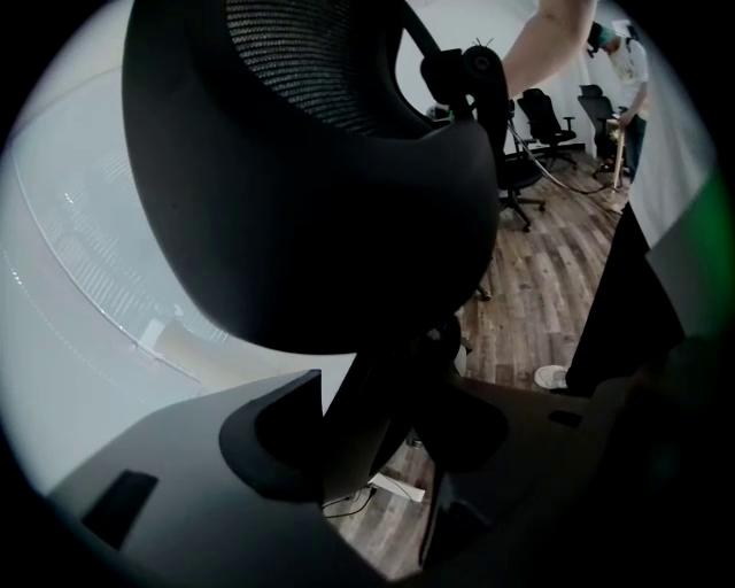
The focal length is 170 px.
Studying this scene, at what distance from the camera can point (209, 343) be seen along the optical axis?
19.54 inches
